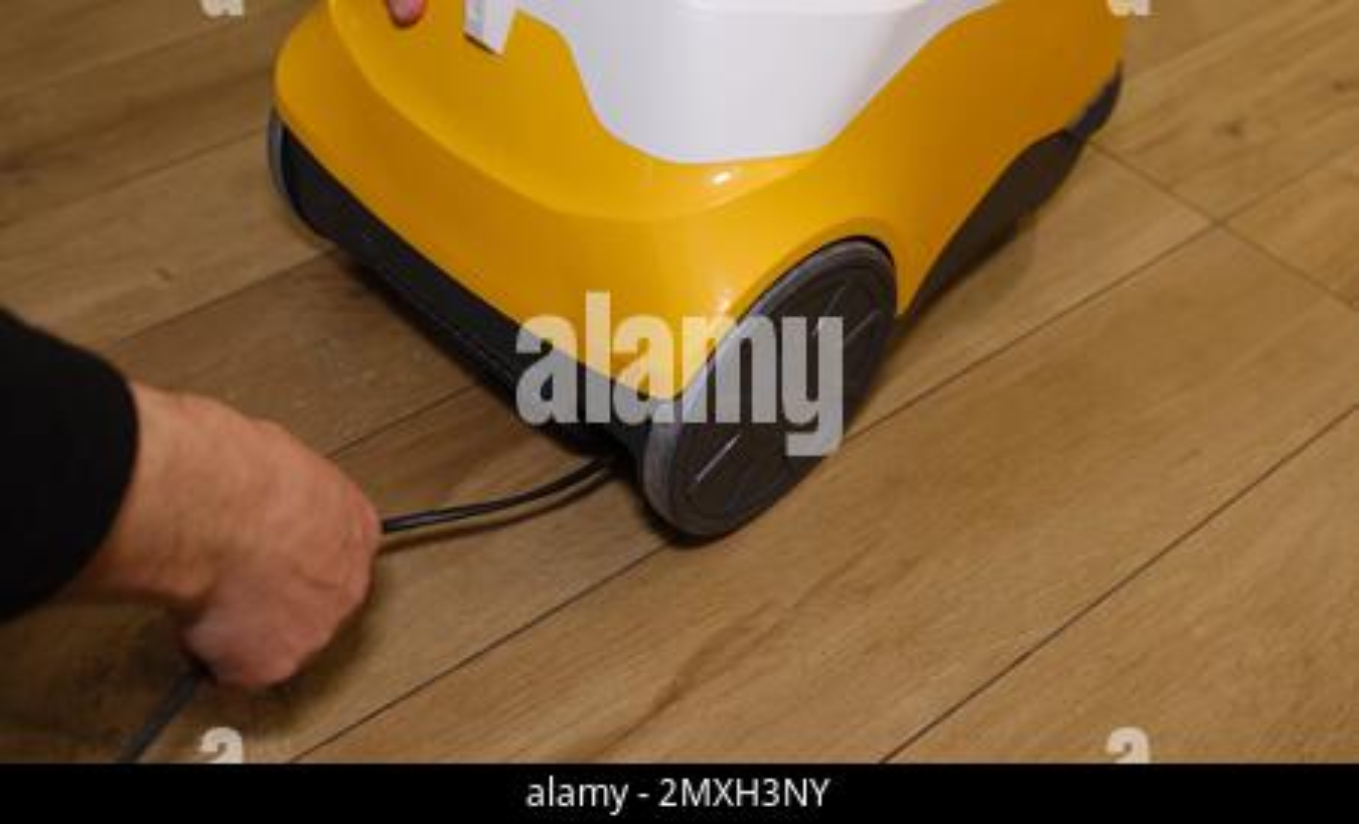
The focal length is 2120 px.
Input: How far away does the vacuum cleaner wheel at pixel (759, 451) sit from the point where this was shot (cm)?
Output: 100.8 cm
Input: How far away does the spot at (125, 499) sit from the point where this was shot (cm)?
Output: 72.9 cm
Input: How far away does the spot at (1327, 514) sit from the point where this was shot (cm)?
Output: 109.1 cm
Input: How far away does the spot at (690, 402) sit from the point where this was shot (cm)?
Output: 92.6 cm
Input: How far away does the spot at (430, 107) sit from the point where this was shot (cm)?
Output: 97.7 cm
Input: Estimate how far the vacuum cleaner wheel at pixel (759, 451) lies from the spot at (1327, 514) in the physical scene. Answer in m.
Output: 0.308 m
